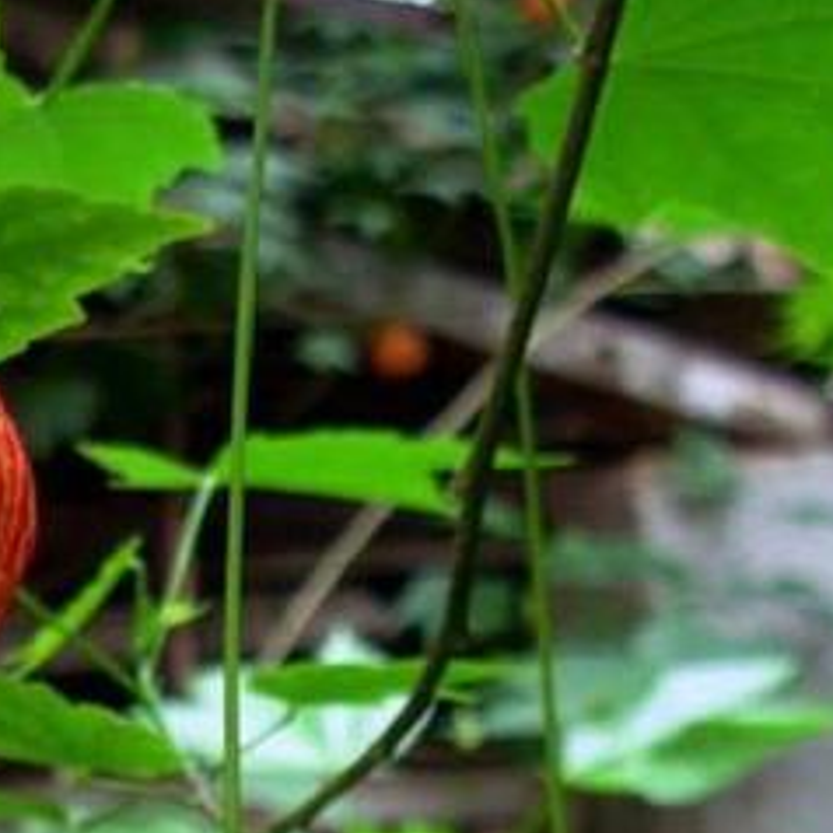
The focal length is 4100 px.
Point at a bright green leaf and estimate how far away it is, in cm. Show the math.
Location: (313, 467)
Opposite edges: (85, 453), (512, 463)
Apparent span = √((512 - 85)² + (463 - 453)²) = 427 px
True span ≈ 4.7 cm
Depth = focal length × true span / apparent span = 4100 × 4.7 / 427 = 45.1 cm
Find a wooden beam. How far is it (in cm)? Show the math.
Location: (596, 351)
Opposite edges: (320, 267), (827, 425)
Apparent span = √((827 - 320)² + (425 - 267)²) = 531 px
True span ≈ 16.0 cm
Depth = focal length × true span / apparent span = 4100 × 16.0 / 531 = 123.5 cm
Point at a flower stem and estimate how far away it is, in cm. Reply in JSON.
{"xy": [526, 519], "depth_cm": 36.6}
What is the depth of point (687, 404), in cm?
125.9
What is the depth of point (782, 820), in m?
1.298
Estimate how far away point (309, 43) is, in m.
1.189
